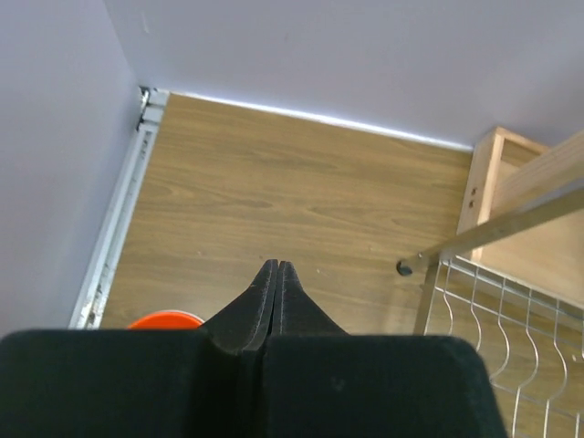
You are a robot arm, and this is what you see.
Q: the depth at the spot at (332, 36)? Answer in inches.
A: 16.5 in
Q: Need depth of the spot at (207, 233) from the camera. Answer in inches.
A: 18.5 in
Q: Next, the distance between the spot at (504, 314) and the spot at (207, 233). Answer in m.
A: 0.422 m
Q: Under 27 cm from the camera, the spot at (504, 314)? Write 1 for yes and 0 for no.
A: 0
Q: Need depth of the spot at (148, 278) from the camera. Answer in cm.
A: 44.0 cm
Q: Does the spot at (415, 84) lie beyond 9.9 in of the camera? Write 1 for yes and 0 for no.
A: 1
